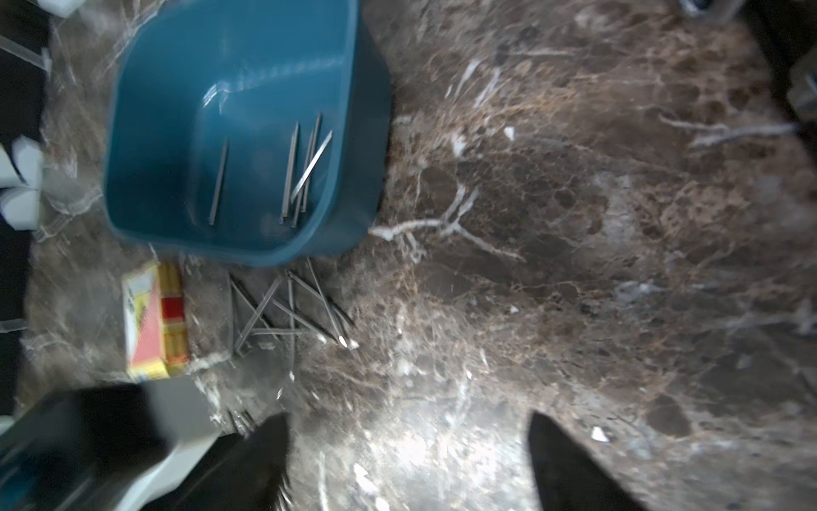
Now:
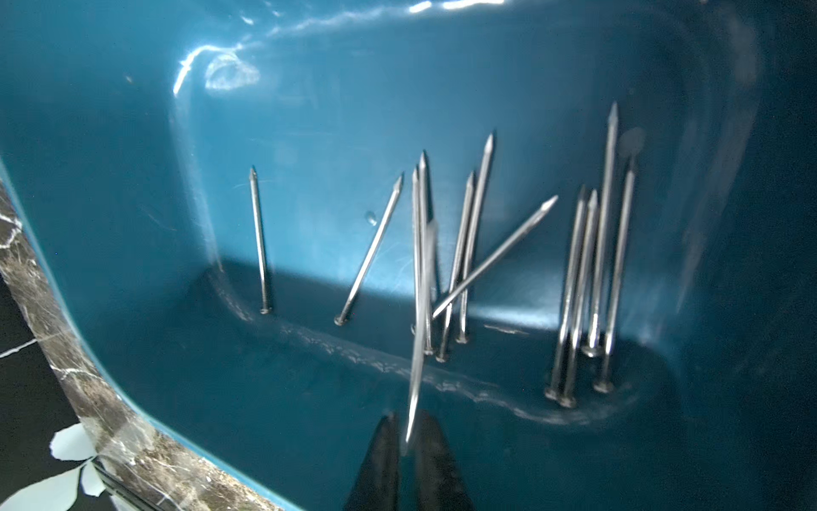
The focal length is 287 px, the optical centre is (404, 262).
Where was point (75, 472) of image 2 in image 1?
out of view
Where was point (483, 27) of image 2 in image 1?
[318, 80]
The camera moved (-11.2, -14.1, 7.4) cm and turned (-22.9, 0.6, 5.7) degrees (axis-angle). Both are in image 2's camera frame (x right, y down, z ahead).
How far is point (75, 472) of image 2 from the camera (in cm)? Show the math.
Same point in image 1: out of view, so can't triangulate
Estimated depth ≈ 47.1 cm
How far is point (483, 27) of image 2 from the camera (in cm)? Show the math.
Same point in image 1: (318, 80)
Lens distortion: small, but non-square pixels can throw off triangulation
Estimated depth ≈ 8.6 cm
